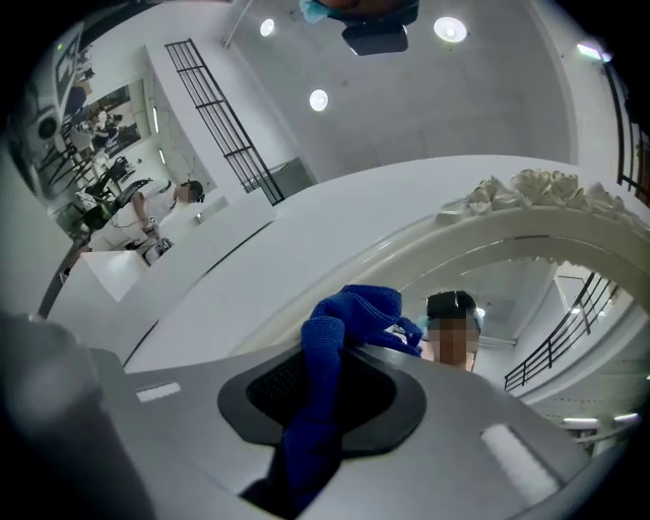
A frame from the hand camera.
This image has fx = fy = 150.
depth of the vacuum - no vacuum visible
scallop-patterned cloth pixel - no scallop-patterned cloth in this image
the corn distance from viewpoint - no corn in view
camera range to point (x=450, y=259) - 120 millimeters
